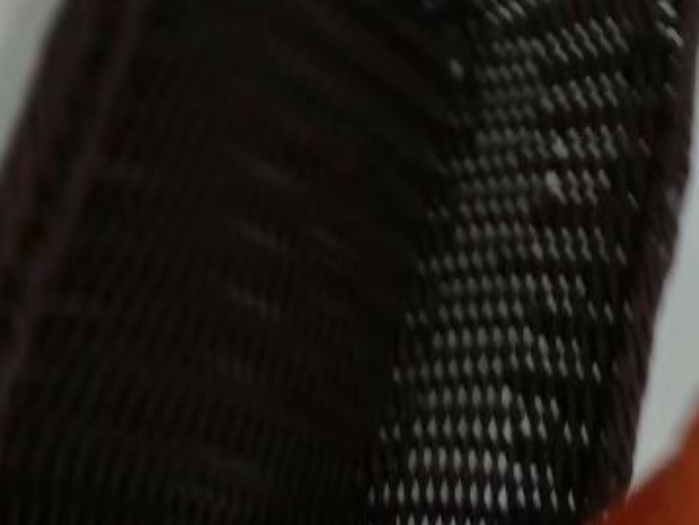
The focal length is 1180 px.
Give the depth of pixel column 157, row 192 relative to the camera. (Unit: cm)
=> I'd say 36.0 cm.
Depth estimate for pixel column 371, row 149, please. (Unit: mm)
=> It's roughly 418 mm from the lens.
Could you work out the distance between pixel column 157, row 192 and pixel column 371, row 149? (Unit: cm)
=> It's about 9.0 cm.
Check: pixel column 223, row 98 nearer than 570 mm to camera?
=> yep
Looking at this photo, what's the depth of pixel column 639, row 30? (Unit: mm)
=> I'd estimate 392 mm.
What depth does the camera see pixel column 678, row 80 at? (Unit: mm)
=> The camera is 381 mm from pixel column 678, row 80.
